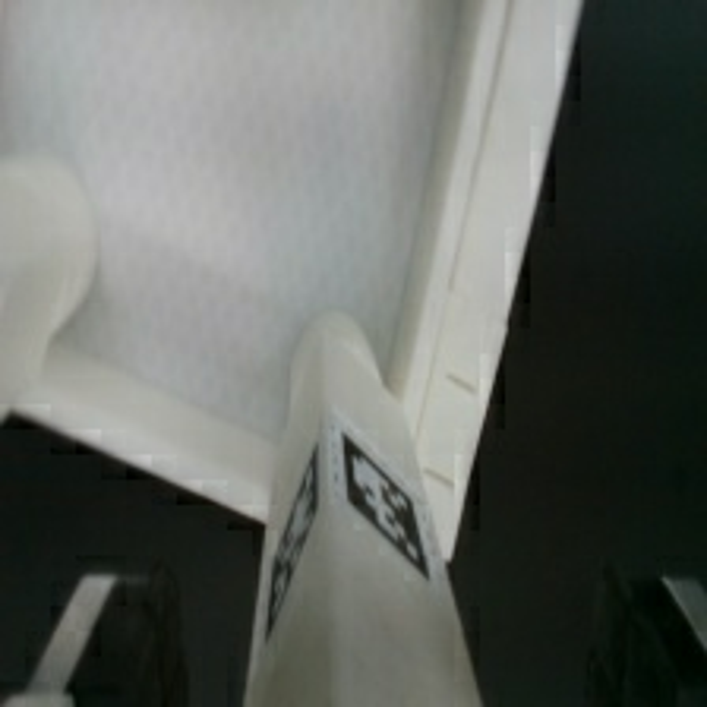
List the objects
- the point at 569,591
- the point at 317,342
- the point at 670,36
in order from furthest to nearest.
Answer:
the point at 569,591 → the point at 670,36 → the point at 317,342

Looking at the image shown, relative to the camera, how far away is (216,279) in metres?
0.177

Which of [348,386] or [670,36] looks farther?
[670,36]

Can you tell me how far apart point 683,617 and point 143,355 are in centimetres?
16.3

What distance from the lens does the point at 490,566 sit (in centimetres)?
21.2

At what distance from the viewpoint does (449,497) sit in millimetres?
174

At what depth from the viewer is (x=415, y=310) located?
0.169 meters

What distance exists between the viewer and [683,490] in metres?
0.219

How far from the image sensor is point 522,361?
0.200 metres

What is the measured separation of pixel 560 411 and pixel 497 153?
7.9cm

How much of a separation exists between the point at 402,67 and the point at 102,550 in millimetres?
151

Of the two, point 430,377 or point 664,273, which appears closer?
point 430,377

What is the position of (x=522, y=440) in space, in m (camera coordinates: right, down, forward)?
(0.067, 0.021, 0.205)

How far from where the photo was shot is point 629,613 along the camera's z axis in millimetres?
78

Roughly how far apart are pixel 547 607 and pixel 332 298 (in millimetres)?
124

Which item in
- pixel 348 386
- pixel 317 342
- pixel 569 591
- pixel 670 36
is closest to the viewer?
pixel 348 386

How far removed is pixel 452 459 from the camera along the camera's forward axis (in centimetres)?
17.2

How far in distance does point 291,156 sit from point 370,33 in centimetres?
3.6

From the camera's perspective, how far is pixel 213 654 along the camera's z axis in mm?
204

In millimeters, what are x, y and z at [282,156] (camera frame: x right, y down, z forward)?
(-26, -38, 173)

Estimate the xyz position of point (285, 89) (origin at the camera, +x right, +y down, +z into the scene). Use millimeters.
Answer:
(-25, -49, 170)

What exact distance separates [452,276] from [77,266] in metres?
0.120

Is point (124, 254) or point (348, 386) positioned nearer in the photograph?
point (348, 386)
